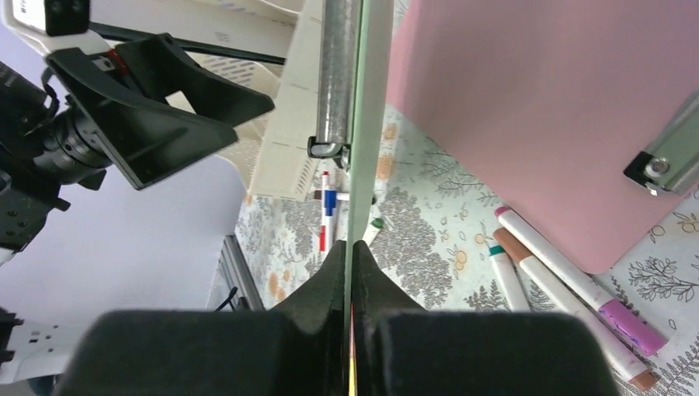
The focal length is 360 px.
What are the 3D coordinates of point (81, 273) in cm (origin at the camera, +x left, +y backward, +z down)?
(58.8, -76.2, 15.4)

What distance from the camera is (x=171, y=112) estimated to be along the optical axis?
0.812 ft

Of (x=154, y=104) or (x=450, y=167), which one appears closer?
(x=154, y=104)

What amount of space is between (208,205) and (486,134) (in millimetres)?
699

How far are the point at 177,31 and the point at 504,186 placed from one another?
1.383 feet

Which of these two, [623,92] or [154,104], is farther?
[154,104]

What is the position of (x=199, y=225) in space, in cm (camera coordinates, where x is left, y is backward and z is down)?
(36.4, -84.1, 5.6)

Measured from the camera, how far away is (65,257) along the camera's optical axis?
73.3cm

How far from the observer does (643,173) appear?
0.201 metres

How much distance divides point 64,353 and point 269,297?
288mm

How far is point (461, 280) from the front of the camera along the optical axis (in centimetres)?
30.2

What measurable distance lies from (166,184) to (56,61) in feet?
1.901

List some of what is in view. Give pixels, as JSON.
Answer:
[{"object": "thin green clipboard", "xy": [369, 82]}]

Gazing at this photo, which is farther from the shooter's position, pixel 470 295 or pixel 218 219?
pixel 218 219

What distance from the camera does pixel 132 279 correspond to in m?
0.827

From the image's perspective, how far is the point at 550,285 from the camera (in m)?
0.236

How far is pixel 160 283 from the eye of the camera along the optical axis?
2.838ft

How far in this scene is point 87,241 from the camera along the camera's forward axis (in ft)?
2.426
